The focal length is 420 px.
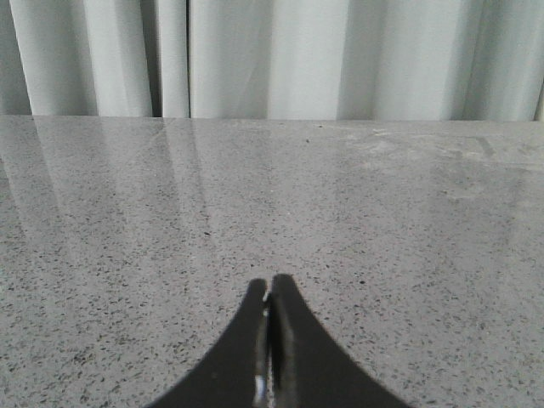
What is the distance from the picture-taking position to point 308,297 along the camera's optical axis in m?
0.256

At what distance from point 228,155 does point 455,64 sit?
37.5 centimetres

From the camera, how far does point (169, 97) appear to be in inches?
25.80

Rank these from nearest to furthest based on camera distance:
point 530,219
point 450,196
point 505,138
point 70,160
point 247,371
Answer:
point 247,371 → point 530,219 → point 450,196 → point 70,160 → point 505,138

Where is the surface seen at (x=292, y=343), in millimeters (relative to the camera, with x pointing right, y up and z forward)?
(4, -28, 80)

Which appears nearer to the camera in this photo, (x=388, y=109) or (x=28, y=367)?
(x=28, y=367)

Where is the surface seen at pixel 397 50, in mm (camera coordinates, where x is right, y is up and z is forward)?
(191, 214, 629)

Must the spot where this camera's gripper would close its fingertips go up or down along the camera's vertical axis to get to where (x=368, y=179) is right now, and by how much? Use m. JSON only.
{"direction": "up", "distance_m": 0.047}

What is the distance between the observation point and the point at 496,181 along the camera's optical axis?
424 millimetres

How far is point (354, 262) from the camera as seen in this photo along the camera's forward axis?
0.954 ft

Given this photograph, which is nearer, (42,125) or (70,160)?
(70,160)

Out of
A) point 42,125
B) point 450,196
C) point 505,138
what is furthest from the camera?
point 42,125

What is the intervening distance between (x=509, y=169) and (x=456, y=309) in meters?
0.275

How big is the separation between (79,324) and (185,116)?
0.477 meters

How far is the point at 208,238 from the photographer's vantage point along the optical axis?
0.321 meters

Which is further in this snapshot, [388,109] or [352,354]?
[388,109]

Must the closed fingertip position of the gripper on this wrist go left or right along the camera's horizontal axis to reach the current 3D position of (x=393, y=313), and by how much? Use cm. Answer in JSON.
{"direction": "right", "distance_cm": 6.9}

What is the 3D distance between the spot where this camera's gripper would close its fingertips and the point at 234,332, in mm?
35

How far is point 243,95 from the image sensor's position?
668 millimetres

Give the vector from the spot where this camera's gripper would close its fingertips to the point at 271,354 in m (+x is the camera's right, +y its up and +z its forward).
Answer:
(-0.002, -0.005, -0.021)

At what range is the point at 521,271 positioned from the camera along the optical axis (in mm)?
281

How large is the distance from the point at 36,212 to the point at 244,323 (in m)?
0.338

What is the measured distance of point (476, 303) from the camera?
25.2 cm

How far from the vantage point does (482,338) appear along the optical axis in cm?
22.5

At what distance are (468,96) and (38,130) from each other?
651mm

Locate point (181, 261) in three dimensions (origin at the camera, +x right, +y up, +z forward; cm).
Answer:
(-6.1, -4.7, 29.2)

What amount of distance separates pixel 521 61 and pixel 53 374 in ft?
2.237
